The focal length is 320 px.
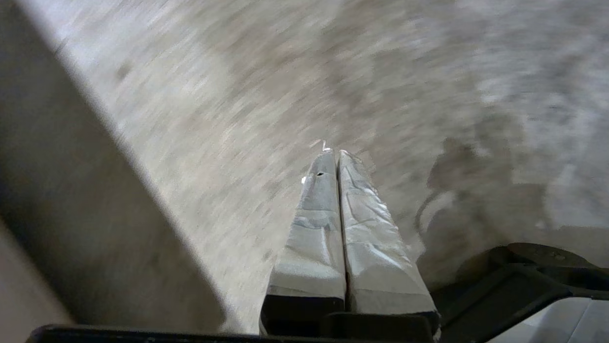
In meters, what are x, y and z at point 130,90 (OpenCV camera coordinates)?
(-0.293, -0.136, 0.537)

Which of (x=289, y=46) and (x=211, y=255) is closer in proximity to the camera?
(x=289, y=46)

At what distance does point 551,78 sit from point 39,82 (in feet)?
2.77

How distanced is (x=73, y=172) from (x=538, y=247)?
79.9 centimetres

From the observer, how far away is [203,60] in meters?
0.53

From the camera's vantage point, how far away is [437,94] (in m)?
0.52

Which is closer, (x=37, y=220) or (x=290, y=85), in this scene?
(x=290, y=85)

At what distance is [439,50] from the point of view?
50.8 centimetres

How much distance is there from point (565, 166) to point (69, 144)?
840mm

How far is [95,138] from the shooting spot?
54.7cm

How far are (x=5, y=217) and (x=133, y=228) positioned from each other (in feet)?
0.78

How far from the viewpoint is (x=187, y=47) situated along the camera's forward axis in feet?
1.72

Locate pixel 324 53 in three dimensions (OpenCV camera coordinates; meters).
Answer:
(0.033, -0.190, 0.516)

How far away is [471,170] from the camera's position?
0.53m

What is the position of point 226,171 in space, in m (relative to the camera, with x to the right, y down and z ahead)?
(-0.133, 0.001, 0.544)

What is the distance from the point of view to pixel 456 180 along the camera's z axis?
529 millimetres

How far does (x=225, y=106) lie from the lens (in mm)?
532

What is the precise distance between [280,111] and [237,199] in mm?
166

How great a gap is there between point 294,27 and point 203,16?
15.0cm

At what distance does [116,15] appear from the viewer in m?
0.53
